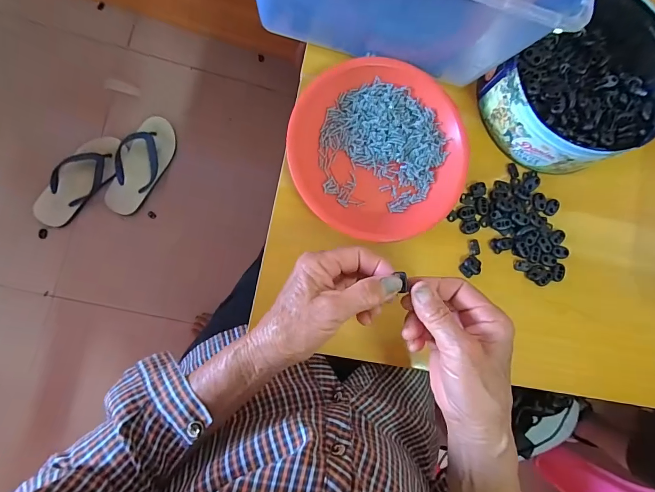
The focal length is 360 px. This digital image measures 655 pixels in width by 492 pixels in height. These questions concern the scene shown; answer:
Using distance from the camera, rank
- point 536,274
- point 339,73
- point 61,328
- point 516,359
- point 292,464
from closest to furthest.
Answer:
point 292,464
point 339,73
point 536,274
point 516,359
point 61,328

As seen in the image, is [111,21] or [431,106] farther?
[111,21]

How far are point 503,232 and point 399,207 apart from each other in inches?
5.02

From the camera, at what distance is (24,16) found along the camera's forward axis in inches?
32.56

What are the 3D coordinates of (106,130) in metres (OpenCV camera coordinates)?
(-0.505, -0.264, 0.829)

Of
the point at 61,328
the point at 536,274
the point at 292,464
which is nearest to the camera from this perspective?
the point at 292,464

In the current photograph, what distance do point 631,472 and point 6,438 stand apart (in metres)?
1.275

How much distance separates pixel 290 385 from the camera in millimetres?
372

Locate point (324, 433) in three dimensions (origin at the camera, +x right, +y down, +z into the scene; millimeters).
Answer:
(-3, 160, 311)

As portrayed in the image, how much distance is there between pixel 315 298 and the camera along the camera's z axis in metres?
0.284

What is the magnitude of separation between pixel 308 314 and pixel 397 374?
0.687 ft

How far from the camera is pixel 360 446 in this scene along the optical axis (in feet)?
1.030

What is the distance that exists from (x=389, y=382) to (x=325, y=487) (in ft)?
0.571

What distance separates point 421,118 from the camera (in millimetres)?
406

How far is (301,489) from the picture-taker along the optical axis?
0.268m

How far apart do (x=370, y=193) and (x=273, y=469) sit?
27.6 centimetres

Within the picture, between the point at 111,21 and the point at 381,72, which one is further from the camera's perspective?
the point at 111,21

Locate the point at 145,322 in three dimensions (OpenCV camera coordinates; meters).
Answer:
(-0.440, 0.185, 0.879)

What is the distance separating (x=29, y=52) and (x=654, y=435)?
1.510 m

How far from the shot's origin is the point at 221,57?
34.28 inches

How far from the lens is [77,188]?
2.569 feet

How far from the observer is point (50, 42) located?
2.735ft

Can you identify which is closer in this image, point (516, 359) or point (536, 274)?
point (536, 274)
